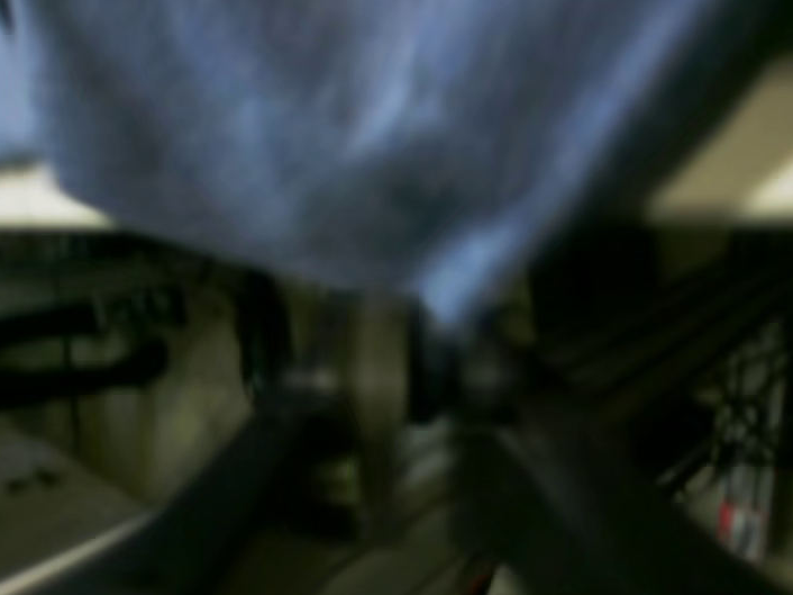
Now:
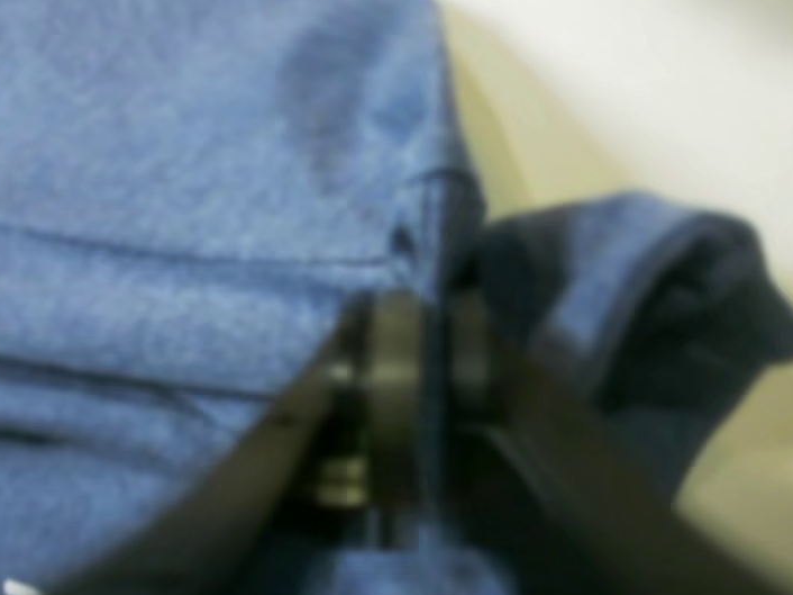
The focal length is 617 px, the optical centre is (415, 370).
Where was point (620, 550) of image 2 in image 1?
on the gripper
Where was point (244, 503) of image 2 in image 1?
on the gripper
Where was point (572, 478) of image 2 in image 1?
on the gripper
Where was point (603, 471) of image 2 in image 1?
on the gripper
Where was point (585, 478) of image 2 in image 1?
on the gripper
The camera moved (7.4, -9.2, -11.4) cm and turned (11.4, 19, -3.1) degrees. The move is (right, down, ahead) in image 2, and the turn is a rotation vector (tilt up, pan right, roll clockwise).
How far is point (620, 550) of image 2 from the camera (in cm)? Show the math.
In image 1: it moves with the camera, so can't triangulate
Depth by eye ≈ 6.1 cm
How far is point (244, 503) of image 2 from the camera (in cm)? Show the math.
In image 1: it moves with the camera, so can't triangulate
Depth by eye ≈ 6.9 cm
